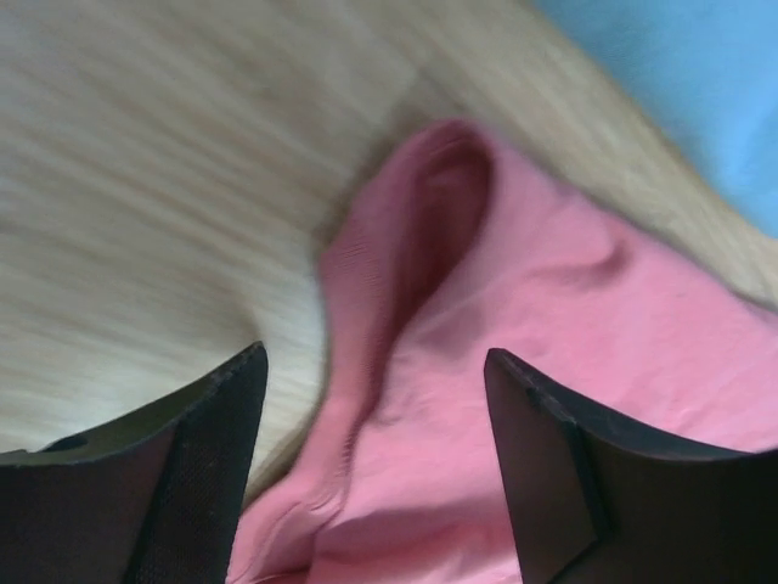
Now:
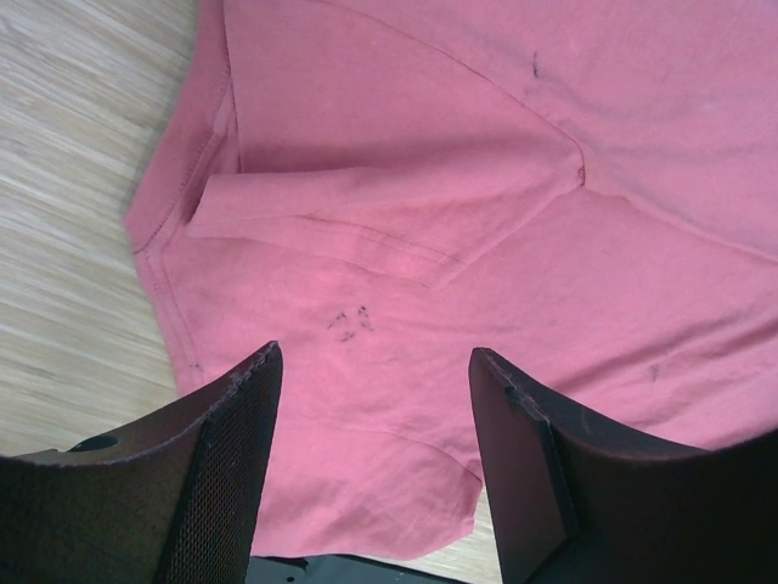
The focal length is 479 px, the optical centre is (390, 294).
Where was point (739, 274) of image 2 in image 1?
hidden
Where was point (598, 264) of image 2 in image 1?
hidden
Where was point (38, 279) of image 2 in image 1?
out of view
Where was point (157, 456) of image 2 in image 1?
on the gripper
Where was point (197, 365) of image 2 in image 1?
out of view
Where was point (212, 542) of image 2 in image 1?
on the gripper
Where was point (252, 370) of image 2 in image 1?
on the gripper
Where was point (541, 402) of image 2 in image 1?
on the gripper
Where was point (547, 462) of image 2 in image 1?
on the gripper
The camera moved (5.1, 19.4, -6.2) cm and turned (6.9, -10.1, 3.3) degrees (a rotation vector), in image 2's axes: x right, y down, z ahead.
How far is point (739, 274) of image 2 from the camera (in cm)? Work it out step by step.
Match in image 1: hidden, so can't triangulate
Depth ≈ 33.8 cm
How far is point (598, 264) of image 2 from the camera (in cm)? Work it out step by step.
Match in image 1: hidden, so can't triangulate
Depth ≈ 31.5 cm
